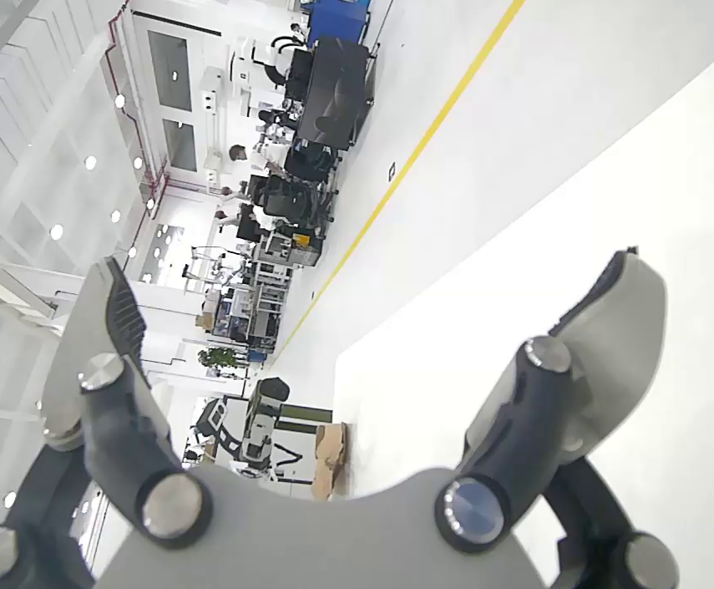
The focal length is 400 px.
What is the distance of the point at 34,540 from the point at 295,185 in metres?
3.660

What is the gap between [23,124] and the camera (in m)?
3.966

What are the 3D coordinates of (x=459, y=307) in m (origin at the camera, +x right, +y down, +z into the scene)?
(0.129, 0.014, 0.506)

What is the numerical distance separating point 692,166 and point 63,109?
6035 mm

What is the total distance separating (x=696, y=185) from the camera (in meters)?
0.235

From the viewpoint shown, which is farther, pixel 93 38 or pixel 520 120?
pixel 93 38

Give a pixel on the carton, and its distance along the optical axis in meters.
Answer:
[329, 450], 0.804 meters

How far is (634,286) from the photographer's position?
3.24 inches

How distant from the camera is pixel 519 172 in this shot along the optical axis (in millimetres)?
1445

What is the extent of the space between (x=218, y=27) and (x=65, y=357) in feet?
22.045

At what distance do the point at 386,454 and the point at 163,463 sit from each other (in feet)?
2.044

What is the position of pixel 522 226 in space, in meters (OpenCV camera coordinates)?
(0.171, -0.070, 0.403)

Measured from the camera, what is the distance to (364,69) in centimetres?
302.8

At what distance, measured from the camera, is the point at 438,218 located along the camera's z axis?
6.800 ft

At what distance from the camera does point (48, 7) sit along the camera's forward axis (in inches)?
143.39

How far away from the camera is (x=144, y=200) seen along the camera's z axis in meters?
6.492

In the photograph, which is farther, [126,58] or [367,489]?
[126,58]
